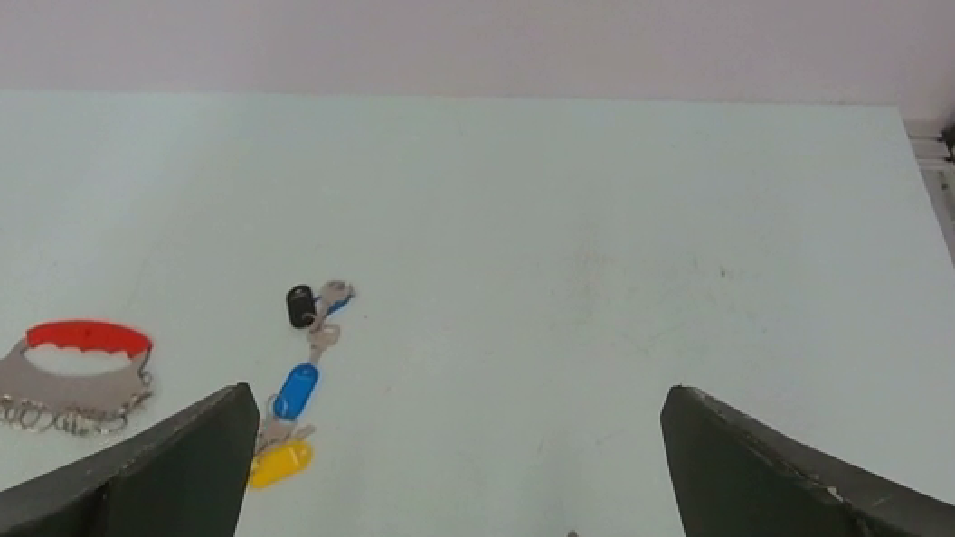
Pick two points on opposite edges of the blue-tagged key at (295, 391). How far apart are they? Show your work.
Physical size ≈ 4.8 cm
Edges: (280, 418), (312, 364)
Apparent size = √((312 - 280)² + (418 - 364)²) = 63 px
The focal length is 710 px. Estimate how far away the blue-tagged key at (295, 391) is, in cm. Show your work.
Depth = focal length · physical size / apparent size = 710 · 4.8 / 63 = 54.1 cm
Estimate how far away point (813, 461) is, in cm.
10.0
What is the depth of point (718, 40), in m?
0.647
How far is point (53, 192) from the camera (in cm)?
70.3
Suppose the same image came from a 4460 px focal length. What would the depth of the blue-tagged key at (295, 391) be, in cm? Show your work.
Depth = focal length · physical size / apparent size = 4460 · 4.8 / 63 = 339.8 cm
